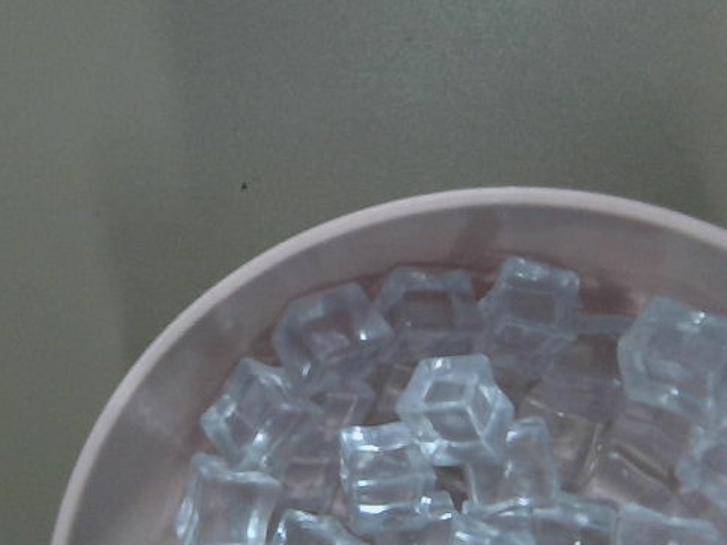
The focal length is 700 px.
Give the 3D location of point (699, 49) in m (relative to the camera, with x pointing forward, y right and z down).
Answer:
(0.230, 0.107, -0.071)

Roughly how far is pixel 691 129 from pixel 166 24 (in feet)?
0.589

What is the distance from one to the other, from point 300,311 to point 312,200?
72 millimetres

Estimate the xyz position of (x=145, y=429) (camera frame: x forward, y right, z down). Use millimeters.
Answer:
(161, -51, 37)

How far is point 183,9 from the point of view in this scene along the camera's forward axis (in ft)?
0.801

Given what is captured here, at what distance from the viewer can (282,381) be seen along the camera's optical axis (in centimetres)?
18.6

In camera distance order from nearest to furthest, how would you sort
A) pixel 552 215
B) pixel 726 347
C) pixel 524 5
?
pixel 552 215, pixel 726 347, pixel 524 5

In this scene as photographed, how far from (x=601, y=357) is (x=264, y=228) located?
0.119m

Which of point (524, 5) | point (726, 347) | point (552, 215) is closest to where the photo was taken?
point (552, 215)

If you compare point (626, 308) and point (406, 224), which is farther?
point (626, 308)

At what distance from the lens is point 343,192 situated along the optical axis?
0.240 meters

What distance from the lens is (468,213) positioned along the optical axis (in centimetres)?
14.5

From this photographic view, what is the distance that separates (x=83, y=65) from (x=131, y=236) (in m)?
0.063

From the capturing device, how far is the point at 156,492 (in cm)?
17.7

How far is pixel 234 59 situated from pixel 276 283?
0.118 m

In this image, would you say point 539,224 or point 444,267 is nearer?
point 539,224

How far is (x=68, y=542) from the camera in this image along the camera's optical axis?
0.491 feet

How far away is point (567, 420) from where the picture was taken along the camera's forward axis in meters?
0.199

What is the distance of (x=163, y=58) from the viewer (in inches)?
9.64

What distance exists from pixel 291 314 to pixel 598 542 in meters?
0.104

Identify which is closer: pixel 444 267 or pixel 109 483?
pixel 109 483

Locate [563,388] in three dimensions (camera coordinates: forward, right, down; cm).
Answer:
(19.3, 5.5, 3.2)

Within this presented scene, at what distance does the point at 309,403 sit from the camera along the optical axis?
0.188 m
